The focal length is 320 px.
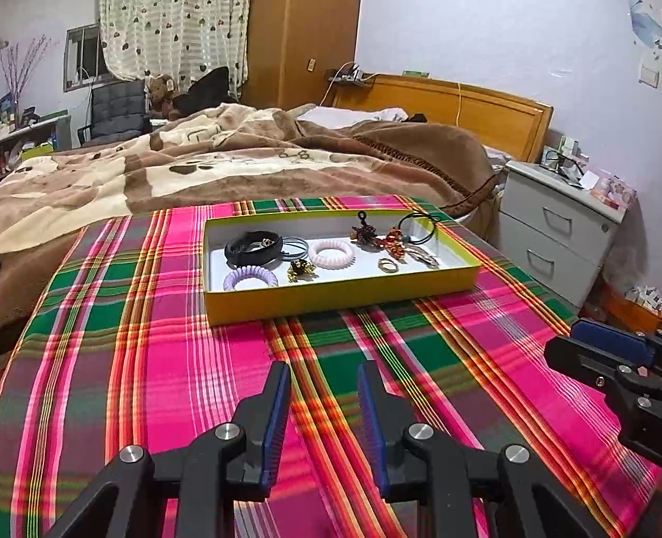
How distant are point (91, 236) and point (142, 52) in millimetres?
2426

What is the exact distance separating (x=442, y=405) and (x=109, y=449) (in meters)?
0.228

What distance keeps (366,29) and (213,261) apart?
2229 mm

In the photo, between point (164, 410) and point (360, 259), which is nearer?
point (164, 410)

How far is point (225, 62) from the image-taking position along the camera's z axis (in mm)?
2155

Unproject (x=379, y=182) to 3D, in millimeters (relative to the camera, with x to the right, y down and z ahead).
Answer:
(127, -225, 812)

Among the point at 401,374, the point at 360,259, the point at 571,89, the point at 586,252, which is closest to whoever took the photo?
the point at 401,374

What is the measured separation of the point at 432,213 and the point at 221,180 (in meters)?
0.502

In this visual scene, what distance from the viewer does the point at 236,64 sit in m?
2.176

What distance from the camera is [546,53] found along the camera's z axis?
926mm

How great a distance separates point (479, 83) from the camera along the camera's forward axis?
4.156 feet

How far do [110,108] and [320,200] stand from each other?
2332 millimetres

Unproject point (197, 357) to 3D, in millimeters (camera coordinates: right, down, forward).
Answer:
(-101, 65, 221)

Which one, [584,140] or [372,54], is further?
[372,54]

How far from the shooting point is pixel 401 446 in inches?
2.85

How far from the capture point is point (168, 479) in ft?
0.194

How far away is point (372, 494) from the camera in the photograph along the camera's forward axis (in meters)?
0.147

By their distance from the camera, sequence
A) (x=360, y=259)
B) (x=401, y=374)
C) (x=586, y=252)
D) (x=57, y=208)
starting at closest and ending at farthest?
1. (x=401, y=374)
2. (x=360, y=259)
3. (x=57, y=208)
4. (x=586, y=252)

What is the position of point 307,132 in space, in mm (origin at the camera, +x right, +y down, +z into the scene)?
(-111, -657, 1450)

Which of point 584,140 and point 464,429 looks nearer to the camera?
point 464,429

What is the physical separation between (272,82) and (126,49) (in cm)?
126.0

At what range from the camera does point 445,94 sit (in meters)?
1.369

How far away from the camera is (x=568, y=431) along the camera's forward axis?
178mm
